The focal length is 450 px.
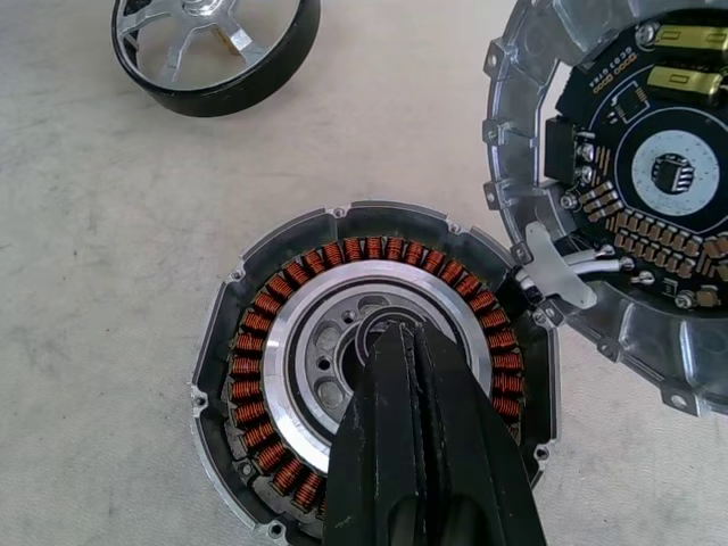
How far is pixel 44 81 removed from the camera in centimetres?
16.7

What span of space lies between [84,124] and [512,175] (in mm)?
146

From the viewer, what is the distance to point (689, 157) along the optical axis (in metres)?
0.071

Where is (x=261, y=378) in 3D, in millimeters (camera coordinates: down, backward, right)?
(25, -106, -23)

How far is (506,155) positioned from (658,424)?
0.082 metres

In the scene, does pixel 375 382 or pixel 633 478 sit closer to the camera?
pixel 375 382

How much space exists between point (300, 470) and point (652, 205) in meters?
0.087

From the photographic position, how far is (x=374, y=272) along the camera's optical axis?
0.116 metres

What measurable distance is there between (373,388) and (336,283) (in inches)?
1.80

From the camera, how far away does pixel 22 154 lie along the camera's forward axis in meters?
0.152

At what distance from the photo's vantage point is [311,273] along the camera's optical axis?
11.8 cm

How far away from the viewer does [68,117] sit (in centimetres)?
15.9

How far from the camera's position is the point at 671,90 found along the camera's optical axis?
0.070 metres

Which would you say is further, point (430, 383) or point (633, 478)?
point (633, 478)

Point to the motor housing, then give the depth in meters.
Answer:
(302,366), 0.107 meters

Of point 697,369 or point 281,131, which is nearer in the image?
point 697,369

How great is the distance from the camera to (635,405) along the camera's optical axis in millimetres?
120

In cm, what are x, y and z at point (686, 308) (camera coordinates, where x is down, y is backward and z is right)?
(0.7, -7.9, 5.8)
